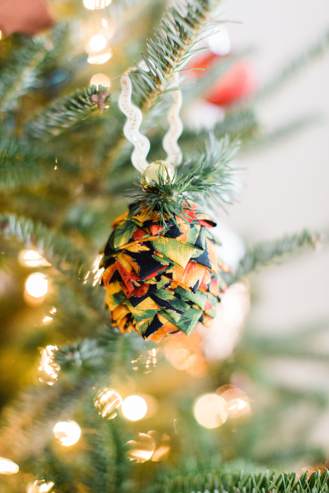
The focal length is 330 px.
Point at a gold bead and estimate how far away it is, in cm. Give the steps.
Position in the image: (156, 172)
Edges: (142, 181), (172, 166)
Apparent span = √((172 − 142)² + (181 − 166)²) = 34 px
True span ≈ 1.9 cm
Depth = focal length × true span / apparent span = 330 × 1.9 / 34 = 18.4 cm
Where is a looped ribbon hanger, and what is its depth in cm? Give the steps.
Position in the image: (137, 121)
Edges: (124, 73), (173, 166)
Apparent span = √((173 − 124)² + (166 − 73)²) = 105 px
True span ≈ 6.7 cm
Depth = focal length × true span / apparent span = 330 × 6.7 / 105 = 21.1 cm
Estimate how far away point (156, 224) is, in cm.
18.2
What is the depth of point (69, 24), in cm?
23.7
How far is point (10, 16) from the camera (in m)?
0.233
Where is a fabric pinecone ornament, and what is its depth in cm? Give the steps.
Position in the image: (166, 234)
Edges: (159, 338), (176, 90)
Apparent span = √((176 − 159)² + (338 − 90)²) = 249 px
True span ≈ 14.2 cm
Depth = focal length × true span / apparent span = 330 × 14.2 / 249 = 18.8 cm
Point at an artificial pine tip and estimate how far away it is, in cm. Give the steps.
Position in the image: (192, 182)
Edges: (133, 213), (239, 146)
Apparent span = √((239 − 133)² + (213 − 146)²) = 125 px
True span ≈ 7.3 cm
Depth = focal length × true span / apparent span = 330 × 7.3 / 125 = 19.3 cm
